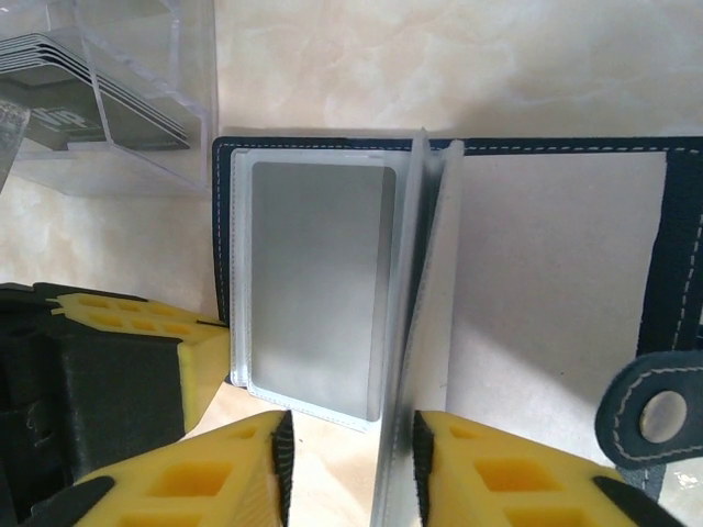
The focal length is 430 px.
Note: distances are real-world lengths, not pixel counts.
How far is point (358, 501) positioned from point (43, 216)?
22.2 centimetres

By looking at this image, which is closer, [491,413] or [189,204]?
[491,413]

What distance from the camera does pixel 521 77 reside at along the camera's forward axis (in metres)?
0.12

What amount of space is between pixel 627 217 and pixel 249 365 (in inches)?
5.34

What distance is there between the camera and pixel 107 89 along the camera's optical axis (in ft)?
0.44

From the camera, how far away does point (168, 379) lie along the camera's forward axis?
140mm

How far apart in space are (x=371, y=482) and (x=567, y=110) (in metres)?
0.14

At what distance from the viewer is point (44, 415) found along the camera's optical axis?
0.394 feet

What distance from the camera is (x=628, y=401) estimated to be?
0.11m

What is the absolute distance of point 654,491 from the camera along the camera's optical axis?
122 mm

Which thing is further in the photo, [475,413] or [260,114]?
[260,114]

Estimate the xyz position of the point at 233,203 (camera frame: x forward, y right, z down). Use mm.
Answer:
(159, -44, -24)

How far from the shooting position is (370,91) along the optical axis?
0.14 m

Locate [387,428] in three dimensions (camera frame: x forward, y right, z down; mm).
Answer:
(94, 8, 35)

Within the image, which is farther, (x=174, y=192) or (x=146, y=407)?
(x=174, y=192)

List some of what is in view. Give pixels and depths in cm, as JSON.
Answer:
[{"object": "card holder", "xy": [681, 275], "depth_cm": 10.9}, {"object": "pocketed grey credit card", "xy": [319, 286], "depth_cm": 14.9}, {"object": "desk", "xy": [439, 66], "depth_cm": 13.1}]

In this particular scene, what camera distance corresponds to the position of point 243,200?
15.7cm

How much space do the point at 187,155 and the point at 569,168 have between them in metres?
0.14
